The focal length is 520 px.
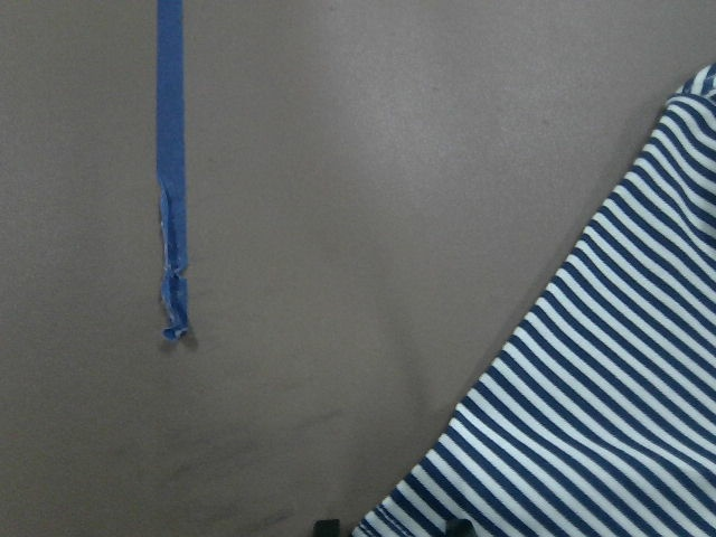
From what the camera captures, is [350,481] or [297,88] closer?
[350,481]

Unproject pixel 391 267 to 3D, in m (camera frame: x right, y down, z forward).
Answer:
(0.011, -0.001, 0.176)

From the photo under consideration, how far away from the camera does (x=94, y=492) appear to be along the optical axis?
155 millimetres

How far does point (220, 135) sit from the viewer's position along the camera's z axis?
18.7 centimetres

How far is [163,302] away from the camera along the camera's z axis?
0.559 ft

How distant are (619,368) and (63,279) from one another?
18.4cm

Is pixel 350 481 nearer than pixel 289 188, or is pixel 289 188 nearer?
pixel 350 481

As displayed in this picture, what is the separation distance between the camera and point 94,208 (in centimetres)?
17.8

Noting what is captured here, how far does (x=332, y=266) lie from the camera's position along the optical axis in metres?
0.176

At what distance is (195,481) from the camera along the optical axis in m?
0.157

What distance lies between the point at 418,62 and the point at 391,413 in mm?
129

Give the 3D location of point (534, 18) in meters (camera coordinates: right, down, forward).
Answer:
(0.069, -0.100, 0.205)

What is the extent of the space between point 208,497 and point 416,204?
0.378ft

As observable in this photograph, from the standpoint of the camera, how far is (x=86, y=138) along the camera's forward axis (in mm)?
185

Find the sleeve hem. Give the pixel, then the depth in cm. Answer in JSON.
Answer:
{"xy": [583, 425], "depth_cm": 16.2}

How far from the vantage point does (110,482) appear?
155mm

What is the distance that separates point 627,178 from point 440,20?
9.3 cm
